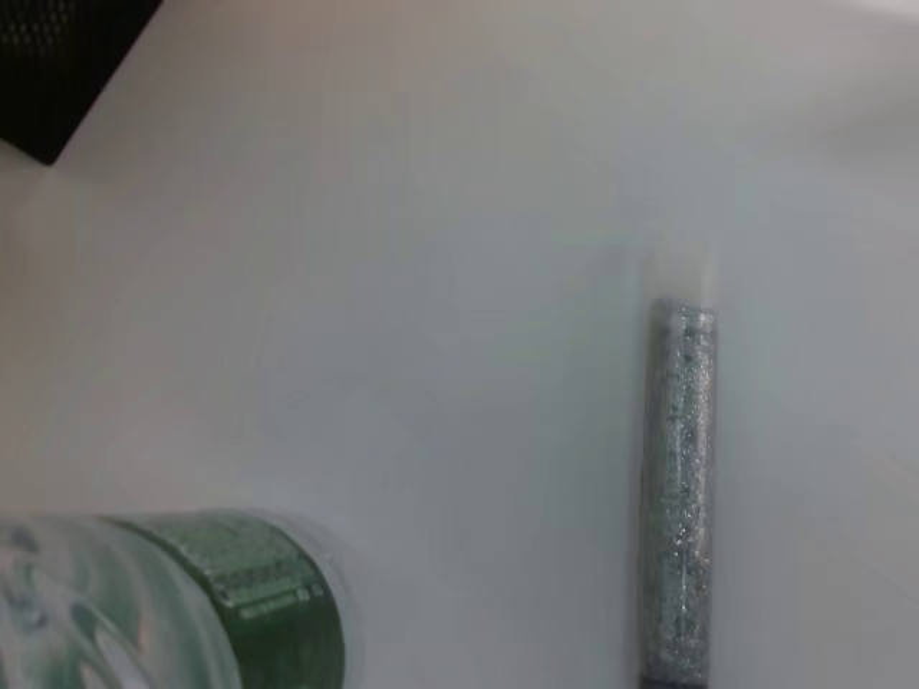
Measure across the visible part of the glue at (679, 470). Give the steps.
Actual size: about 1.5 cm
Opposite edges: (643, 469), (712, 471)
Size in the image = sqrt((712 - 643)^2 + (471 - 469)^2) = 69 px
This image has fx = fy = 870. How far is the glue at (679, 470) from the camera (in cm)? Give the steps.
Depth = focal length * actual size / size in the image = 870 * 1.5 / 69 = 18.9 cm
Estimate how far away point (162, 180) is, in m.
0.23
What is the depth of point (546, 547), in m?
0.20
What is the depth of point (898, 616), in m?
0.18
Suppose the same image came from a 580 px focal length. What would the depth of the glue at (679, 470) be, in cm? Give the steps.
Depth = focal length * actual size / size in the image = 580 * 1.5 / 69 = 12.6 cm
